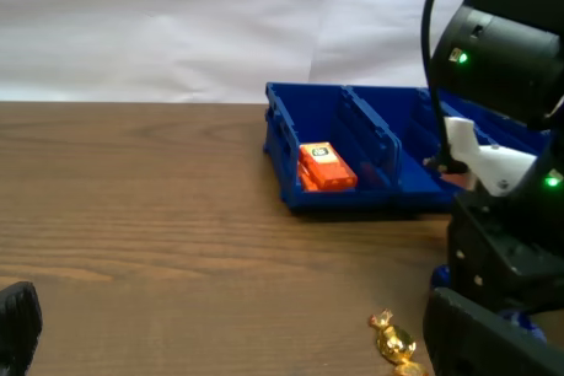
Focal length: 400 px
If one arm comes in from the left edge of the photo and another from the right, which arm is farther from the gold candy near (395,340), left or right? left
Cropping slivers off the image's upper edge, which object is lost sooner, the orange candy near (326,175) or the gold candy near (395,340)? the orange candy
